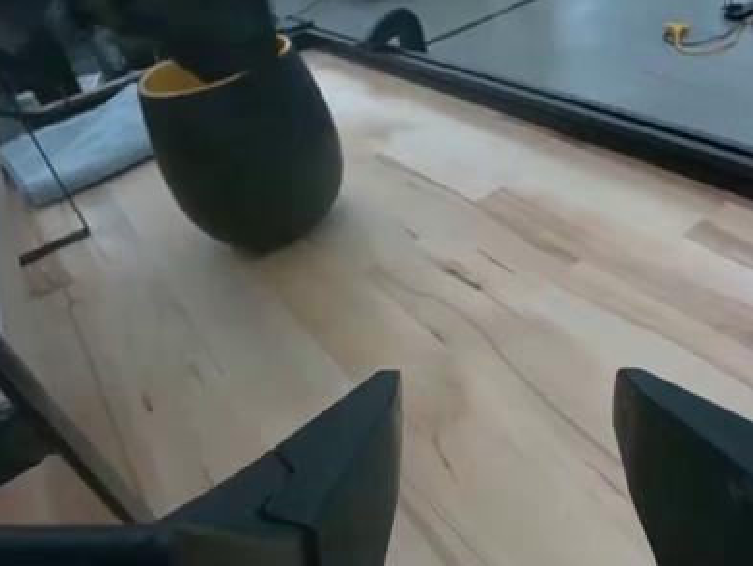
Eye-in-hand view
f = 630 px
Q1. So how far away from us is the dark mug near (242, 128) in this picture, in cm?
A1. 33.1 cm

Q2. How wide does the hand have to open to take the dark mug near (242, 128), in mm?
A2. 100 mm

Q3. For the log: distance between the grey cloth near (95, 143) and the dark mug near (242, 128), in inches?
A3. 11.9 in

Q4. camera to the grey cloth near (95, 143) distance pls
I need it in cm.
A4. 55.1 cm

